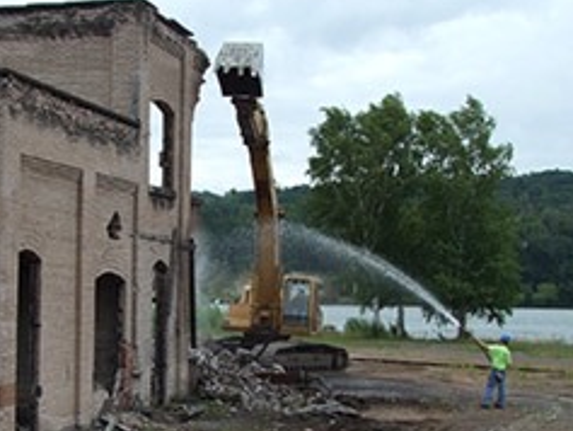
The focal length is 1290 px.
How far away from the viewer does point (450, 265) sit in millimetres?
56851

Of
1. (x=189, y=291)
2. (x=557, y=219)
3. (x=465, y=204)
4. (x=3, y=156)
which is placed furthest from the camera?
(x=557, y=219)

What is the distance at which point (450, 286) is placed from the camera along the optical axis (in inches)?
2205

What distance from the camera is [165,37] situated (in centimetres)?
2390

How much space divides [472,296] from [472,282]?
857 mm

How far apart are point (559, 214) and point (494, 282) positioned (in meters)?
25.5

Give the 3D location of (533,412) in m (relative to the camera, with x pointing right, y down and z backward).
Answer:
(4.80, 3.86, -25.97)

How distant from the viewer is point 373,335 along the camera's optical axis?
200 feet

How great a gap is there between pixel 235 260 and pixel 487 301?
13.1m

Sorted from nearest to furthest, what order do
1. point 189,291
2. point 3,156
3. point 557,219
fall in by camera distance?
point 3,156 < point 189,291 < point 557,219

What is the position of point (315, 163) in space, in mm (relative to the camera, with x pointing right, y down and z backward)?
(1271, -2332, -58643)

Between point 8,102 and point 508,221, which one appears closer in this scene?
point 8,102

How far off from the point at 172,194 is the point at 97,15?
12.4 feet

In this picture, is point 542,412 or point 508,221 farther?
point 508,221

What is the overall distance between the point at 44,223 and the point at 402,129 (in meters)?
39.5

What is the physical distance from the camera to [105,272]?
21.4m

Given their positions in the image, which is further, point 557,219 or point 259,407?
point 557,219

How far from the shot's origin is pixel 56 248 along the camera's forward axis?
19693 mm

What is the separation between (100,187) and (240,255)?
2681 centimetres

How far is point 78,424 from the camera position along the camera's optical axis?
20.2m

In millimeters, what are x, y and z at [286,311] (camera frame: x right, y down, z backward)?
(-10, 2501, -34047)

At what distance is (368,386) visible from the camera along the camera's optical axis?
31.5 metres

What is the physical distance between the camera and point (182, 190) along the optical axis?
2499 centimetres
